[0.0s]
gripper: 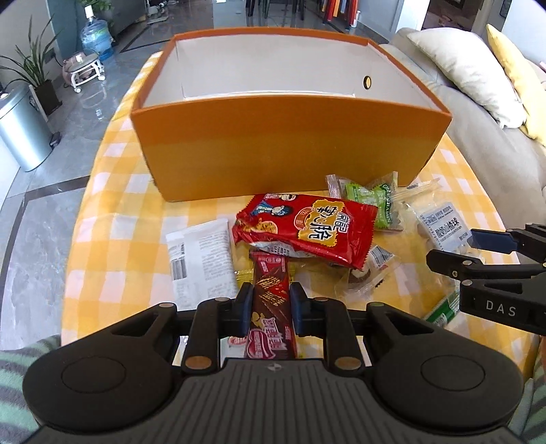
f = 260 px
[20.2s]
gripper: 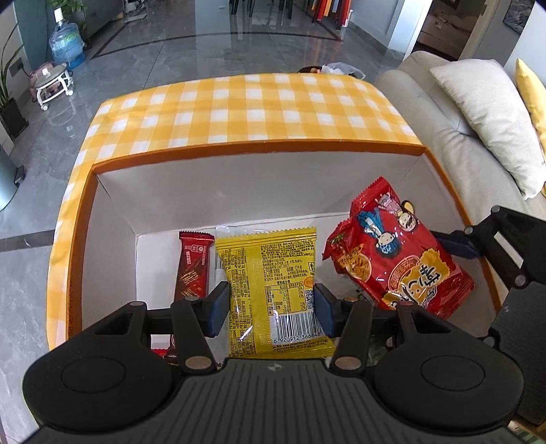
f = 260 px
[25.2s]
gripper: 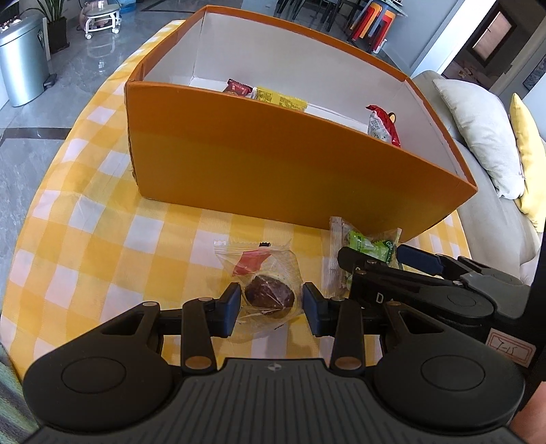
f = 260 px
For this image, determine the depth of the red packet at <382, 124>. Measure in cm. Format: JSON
{"result_cm": 26.8}

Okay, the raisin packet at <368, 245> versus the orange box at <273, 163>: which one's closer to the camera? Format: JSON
{"result": "orange box"}

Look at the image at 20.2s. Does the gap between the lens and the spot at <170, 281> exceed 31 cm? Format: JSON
{"result": false}

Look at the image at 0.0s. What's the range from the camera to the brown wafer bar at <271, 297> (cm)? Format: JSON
{"result_cm": 14.7}

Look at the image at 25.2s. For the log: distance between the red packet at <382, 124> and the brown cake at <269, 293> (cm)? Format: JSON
{"result_cm": 24.1}

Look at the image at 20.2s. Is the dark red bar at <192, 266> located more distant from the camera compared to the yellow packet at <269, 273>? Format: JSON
{"result": true}

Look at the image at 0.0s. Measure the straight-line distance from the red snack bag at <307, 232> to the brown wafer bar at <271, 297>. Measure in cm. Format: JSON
{"result_cm": 6.0}

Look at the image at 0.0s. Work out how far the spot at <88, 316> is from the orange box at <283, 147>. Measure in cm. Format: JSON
{"result_cm": 23.7}

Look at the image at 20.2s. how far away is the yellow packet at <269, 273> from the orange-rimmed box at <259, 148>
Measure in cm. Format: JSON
{"result_cm": 8.9}

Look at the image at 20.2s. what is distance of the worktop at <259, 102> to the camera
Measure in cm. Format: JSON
{"result_cm": 37.3}

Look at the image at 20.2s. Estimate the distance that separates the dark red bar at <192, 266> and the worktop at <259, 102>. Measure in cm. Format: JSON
{"result_cm": 28.6}

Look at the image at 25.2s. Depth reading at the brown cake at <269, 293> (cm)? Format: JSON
{"result_cm": 14.7}

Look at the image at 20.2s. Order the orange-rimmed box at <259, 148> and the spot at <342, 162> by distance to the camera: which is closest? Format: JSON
{"result": "orange-rimmed box at <259, 148>"}

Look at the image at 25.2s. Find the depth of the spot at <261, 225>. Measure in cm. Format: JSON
{"result_cm": 22.3}

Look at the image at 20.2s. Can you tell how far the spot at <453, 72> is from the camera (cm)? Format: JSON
{"result_cm": 41.9}

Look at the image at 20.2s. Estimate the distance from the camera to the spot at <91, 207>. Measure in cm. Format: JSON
{"result_cm": 14.6}

